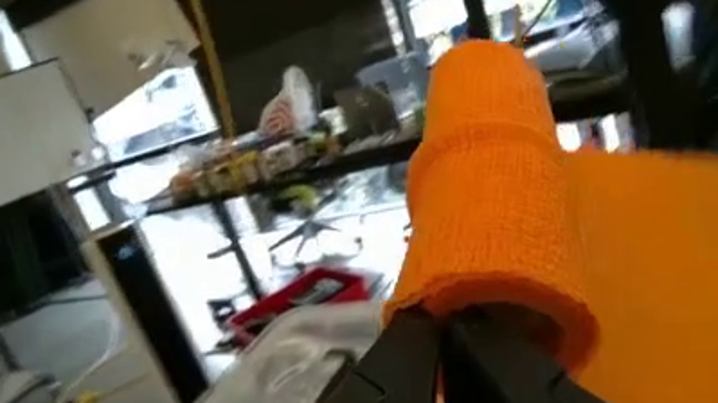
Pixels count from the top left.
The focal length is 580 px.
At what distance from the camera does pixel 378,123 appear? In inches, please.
90.8 inches from the camera.
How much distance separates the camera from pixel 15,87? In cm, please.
Looks like 423.2 centimeters.
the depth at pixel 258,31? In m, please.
Somewhere near 3.738 meters.
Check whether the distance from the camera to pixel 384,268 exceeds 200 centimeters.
Yes.
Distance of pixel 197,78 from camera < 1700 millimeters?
No.
